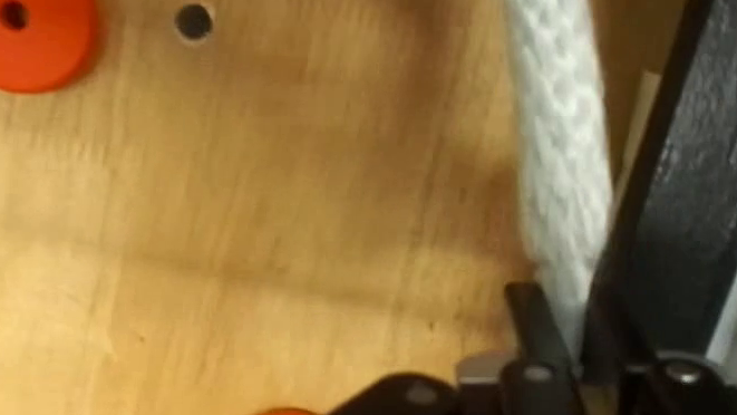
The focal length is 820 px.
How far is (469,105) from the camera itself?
22.8 centimetres

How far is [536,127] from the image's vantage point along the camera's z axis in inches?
6.21

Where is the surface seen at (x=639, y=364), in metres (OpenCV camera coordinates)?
(0.044, 0.026, 0.130)

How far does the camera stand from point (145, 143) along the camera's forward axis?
0.227 m

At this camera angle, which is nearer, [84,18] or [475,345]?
[84,18]

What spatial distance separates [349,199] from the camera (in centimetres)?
23.4

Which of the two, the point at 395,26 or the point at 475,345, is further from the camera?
the point at 475,345

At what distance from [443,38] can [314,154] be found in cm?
4.7

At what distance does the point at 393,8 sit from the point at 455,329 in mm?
96

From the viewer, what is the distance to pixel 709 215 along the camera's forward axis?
174 millimetres

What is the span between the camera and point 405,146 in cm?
23.0

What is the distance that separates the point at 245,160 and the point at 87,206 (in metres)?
0.045

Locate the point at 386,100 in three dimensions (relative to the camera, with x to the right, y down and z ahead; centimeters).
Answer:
(0.5, -2.9, 22.6)

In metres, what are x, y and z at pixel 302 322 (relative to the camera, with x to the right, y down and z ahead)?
(-0.019, 0.034, 0.244)

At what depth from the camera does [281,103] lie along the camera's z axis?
0.225m

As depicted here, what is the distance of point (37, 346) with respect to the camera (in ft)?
0.793

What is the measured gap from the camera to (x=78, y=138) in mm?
225

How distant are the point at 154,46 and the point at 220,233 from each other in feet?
0.175

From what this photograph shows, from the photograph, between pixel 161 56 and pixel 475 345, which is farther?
pixel 475 345

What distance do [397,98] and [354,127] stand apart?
0.014 m
